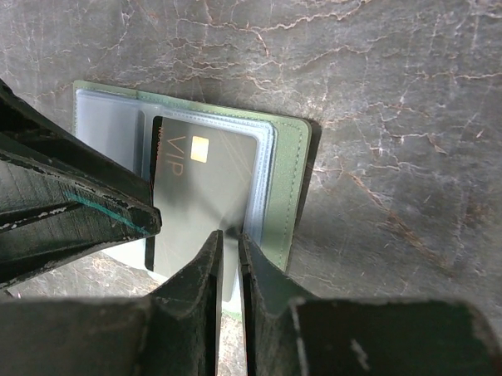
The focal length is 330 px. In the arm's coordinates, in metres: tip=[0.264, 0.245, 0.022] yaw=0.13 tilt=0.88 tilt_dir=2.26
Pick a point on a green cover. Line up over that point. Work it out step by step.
Green cover: pixel (294, 132)
Where the gripper would land: (243, 232)
Offset right in the picture ~ 0.027 m
Offset up in the picture ~ 0.047 m
Picture right, in the arm's axes = (cos(yaw), sin(yaw)) = (cos(0.13), sin(0.13)) = (0.992, 0.130)
Picture up, in the arm's axes = (-sin(yaw), cos(yaw)) = (-0.130, 0.992)
Move = offset right * picture right + offset up * picture up = 0.027 * (0.992, 0.130) + 0.047 * (-0.130, 0.992) = (0.021, 0.050) m
Goal = tip + move = (0.264, 0.245) + (0.021, 0.050) = (0.285, 0.295) m
Distance to move = sqrt(0.021**2 + 0.050**2) = 0.054 m
Lined up before the move (within 0.02 m)? 0.054 >= 0.02, so no
